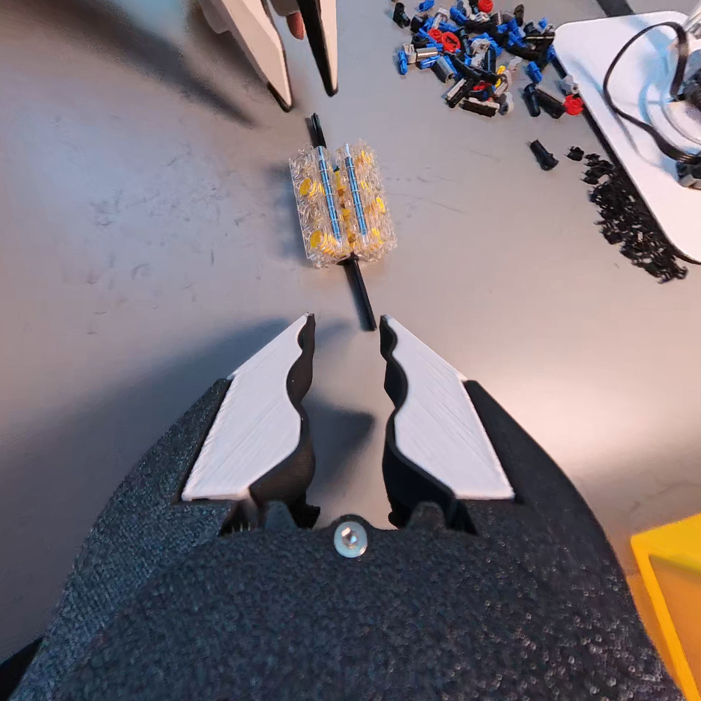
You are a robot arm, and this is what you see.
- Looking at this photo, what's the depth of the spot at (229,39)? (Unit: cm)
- Its depth is about 20.6 cm.
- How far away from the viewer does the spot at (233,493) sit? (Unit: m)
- Around 0.063 m.
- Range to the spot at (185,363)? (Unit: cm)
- Looks like 15.5 cm.
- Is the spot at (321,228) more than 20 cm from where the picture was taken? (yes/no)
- No
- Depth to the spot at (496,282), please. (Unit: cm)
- 18.8 cm from the camera.
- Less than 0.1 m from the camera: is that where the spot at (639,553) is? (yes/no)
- No
